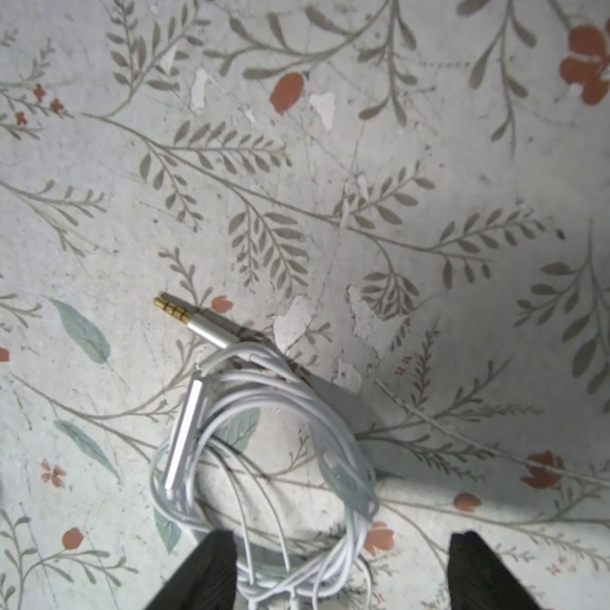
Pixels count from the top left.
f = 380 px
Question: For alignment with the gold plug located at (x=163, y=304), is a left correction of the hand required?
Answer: Yes.

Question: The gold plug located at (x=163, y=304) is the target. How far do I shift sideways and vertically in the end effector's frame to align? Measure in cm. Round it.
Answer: To center the gold plug located at (x=163, y=304) on the tool axis, the gripper moves 6 centimetres to the left and 4 centimetres up.

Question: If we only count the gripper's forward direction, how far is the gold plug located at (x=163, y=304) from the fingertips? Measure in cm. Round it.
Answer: Depth-wise, along the approach, the gold plug located at (x=163, y=304) lies in front of the fingers by 5 centimetres.

